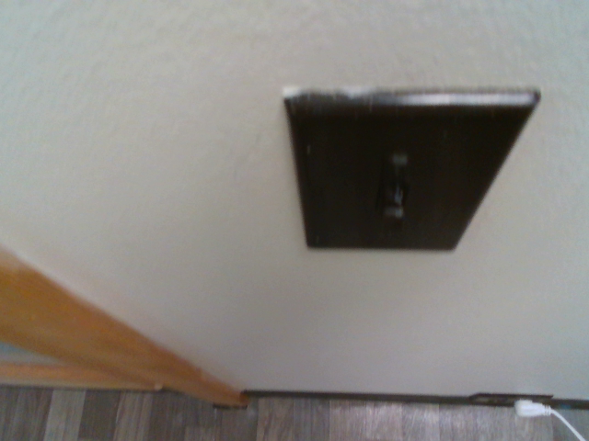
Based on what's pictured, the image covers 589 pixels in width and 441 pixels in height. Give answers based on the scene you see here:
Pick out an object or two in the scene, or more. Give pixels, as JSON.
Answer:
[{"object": "small toggle", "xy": [396, 186]}]

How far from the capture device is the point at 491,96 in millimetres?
144
